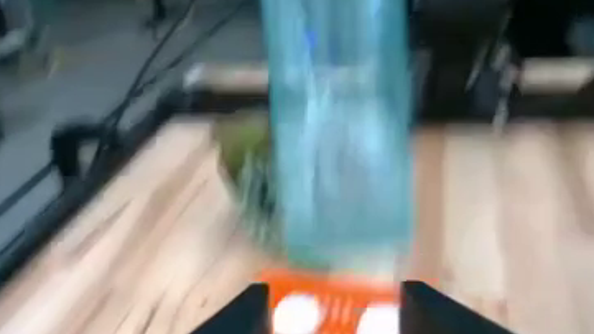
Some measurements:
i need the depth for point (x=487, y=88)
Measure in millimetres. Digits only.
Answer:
610
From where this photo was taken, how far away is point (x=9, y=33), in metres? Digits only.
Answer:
3.720
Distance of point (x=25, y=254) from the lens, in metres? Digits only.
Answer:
0.472
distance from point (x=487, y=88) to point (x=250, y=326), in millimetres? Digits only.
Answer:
583
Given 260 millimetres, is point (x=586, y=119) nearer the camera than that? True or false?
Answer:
False.
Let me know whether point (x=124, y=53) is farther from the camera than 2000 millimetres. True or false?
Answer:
True.
